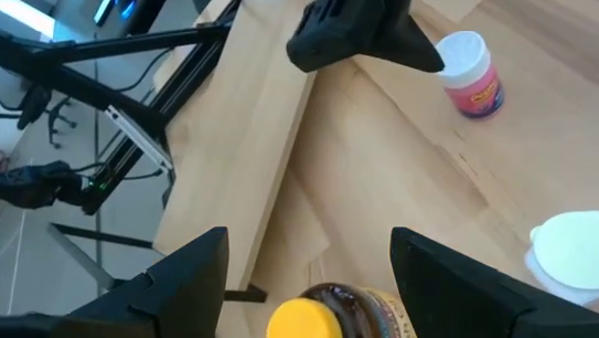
What's the distance from my viewpoint to pixel column 180, row 220?
[A] 0.472 m
[B] 0.058 m
[C] 0.117 m
[D] 0.235 m
Answer: A
Which is nearer to the camera, would you say: pixel column 34, row 10 or the amber yellow-capped bottle at column 316, row 337?
[A] the amber yellow-capped bottle at column 316, row 337
[B] pixel column 34, row 10
Answer: A
Give me the direct distance from pixel column 34, row 10 to the amber yellow-capped bottle at column 316, row 337.
[A] 2.268 m
[B] 6.156 m
[C] 3.736 m
Answer: B
Distance of pixel column 386, row 247 from the lens?
[A] 0.151 m
[B] 1.594 m
[C] 0.727 m
[D] 0.332 m
Answer: D
